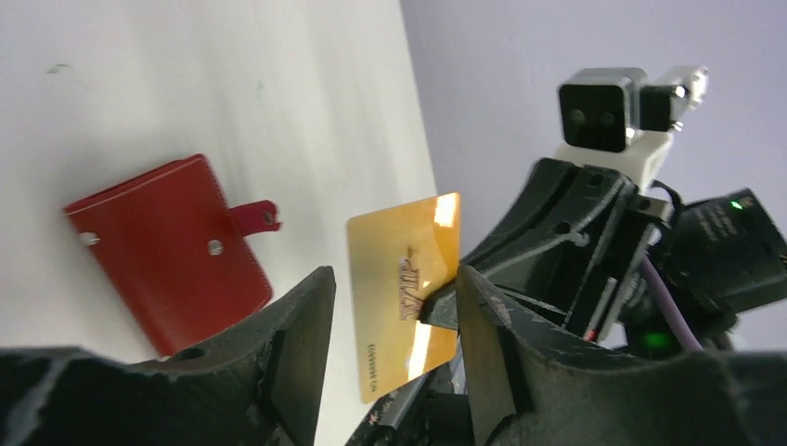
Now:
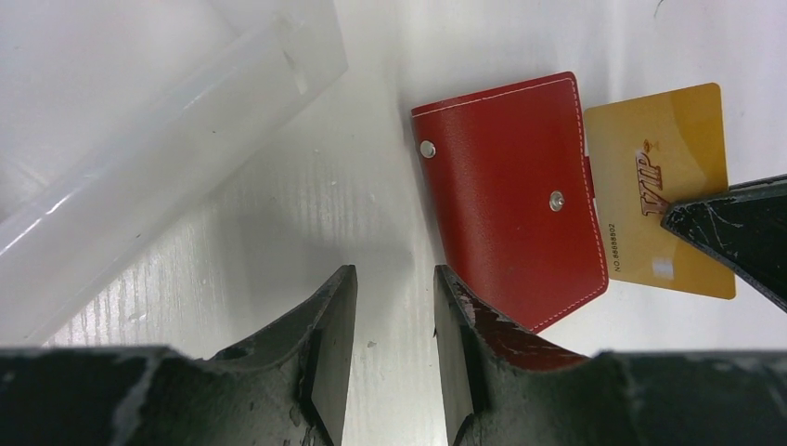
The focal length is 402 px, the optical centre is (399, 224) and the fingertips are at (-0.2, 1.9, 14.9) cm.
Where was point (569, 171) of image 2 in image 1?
[219, 223]
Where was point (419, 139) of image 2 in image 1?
[78, 232]
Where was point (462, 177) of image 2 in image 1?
[128, 254]
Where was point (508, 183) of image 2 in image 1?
[170, 247]
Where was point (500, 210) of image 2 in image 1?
[169, 268]
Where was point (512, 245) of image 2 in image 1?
[187, 291]
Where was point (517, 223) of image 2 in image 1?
[184, 274]
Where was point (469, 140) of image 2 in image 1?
[126, 224]
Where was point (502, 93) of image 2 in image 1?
[145, 182]
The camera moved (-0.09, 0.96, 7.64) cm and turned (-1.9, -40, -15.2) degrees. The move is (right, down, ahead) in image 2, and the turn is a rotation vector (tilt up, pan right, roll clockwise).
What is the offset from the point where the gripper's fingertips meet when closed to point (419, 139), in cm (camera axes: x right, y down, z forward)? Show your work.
Match in image 1: (78, 232)
Lens distortion: small
With the camera's turn undone = (78, 232) rotated by (1.9, 40, 15.2) degrees = (414, 185)
Disparity in y = 185 - 139 = 46 px
Pixels from centre = 185 - 224 = -39 px
Depth = (focal length * move down - pixels from centre * move ahead) / disparity = (402 * 0.96 - (-39) * 7.64) / 46 = (385.92 - (-297.96)) / 46 = 683.88 / 46 = 14.9 cm
Right of the camera = (x - centre x) * depth / focal length = (419 - 399) * 14.9 / 402 = 0.7 cm
Down from the camera = (y - centre y) * depth / focal length = (139 - 224) * 14.9 / 402 = -3.2 cm
From the fingertips = (right, down, depth) - fingertips = (0.7, -3.2, 14.9) - (-0.2, 1.9, 14.9) = (0.9, -5.1, 0.0) cm
Between the fingers? no
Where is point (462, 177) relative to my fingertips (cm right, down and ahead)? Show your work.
Match in image 1: (128, 254)
Lens distortion: small
With the camera's turn undone = (128, 254) rotated by (1.9, 40, 15.2) degrees = (442, 211)
Disparity in y = 211 - 177 = 34 px
Pixels from centre = 211 - 224 = -13 px
Depth = (focal length * move down - pixels from centre * move ahead) / disparity = (402 * 0.96 - (-13) * 7.64) / 34 = (385.92 - (-99.32)) / 34 = 485.24 / 34 = 14.3 cm
Right of the camera = (x - centre x) * depth / focal length = (462 - 399) * 14.3 / 402 = 2.2 cm
Down from the camera = (y - centre y) * depth / focal length = (177 - 224) * 14.3 / 402 = -1.7 cm
From the fingertips = (right, down, depth) - fingertips = (2.2, -1.7, 14.3) - (-0.2, 1.9, 14.9) = (2.4, -3.6, -0.6) cm
Between the fingers? no
